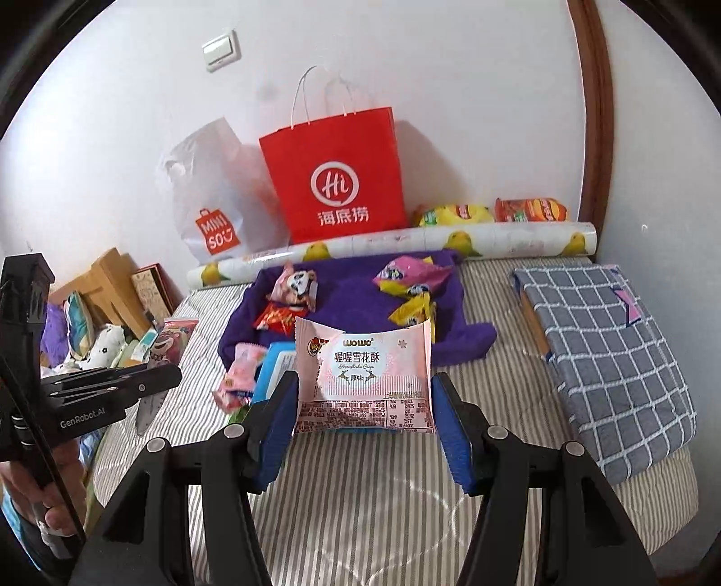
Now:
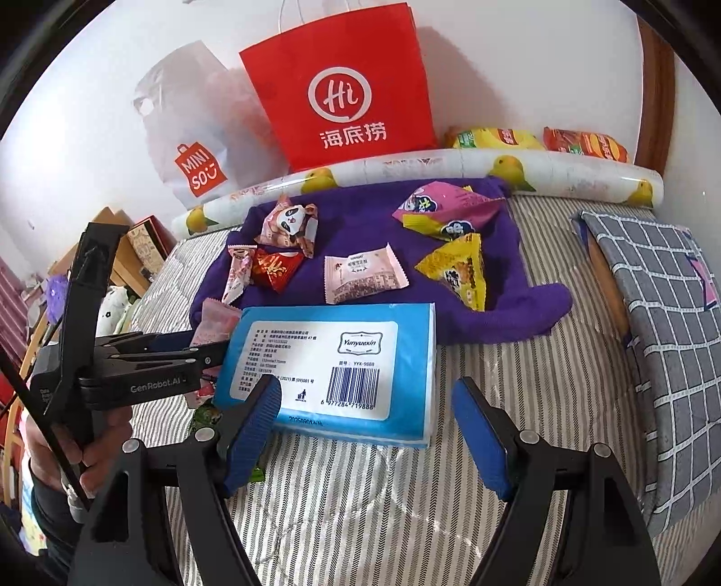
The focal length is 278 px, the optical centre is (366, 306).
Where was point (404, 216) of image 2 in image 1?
[381, 282]
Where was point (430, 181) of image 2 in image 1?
[400, 255]
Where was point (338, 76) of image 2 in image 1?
[334, 170]
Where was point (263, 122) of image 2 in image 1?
[272, 197]
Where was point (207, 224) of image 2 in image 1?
[220, 279]
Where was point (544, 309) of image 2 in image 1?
[476, 339]
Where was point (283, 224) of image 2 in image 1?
[292, 286]
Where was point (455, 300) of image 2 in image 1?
hidden
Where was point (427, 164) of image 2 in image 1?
[399, 241]
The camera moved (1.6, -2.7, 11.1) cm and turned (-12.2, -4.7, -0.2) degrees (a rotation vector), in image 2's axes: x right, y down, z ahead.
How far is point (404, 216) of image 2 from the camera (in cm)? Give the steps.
Match in image 1: (381, 282)
Lens distortion: small
With the camera's turn undone = (381, 282) rotated by (12.2, 4.7, 0.2) degrees = (405, 220)
Parallax in y = 220 - 216 = 4 px, too small to triangulate
Depth: about 26.9 cm
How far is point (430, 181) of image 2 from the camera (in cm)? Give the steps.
Match in image 1: (400, 255)
Lens distortion: too large to triangulate
Depth: about 31.6 cm
